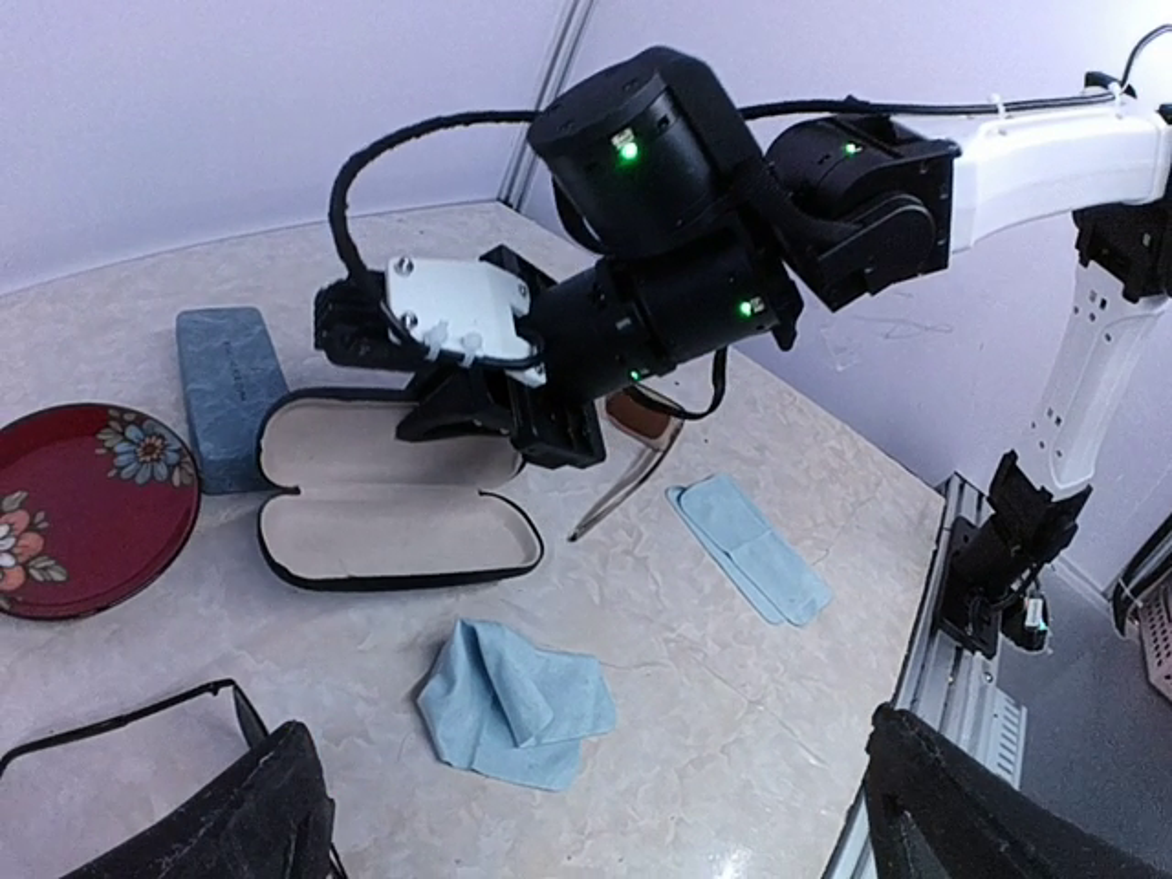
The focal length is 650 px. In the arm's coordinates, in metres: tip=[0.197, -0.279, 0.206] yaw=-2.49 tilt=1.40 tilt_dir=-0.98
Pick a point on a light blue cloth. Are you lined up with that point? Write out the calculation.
Light blue cloth: pixel (510, 709)
Going straight down, the gripper lands: below the image
Offset right in the image ≈ 0.024 m
Offset up in the image ≈ 0.112 m
Image right, in the arm's axes = (cos(yaw), sin(yaw)) = (cos(-2.49), sin(-2.49)) = (-0.795, -0.606)
Image up, in the arm's axes = (-sin(yaw), cos(yaw)) = (0.606, -0.795)
Move = offset right × image right + offset up × image up = 0.024 × (-0.795, -0.606) + 0.112 × (0.606, -0.795) = (0.049, -0.104) m
Target = tip + move = (0.197, -0.279) + (0.049, -0.104) = (0.246, -0.383) m
Distance to move = √(0.049² + (-0.104)²) = 0.115 m
Lined up (within 0.02 m)? 0.115 ≥ 0.02, so no
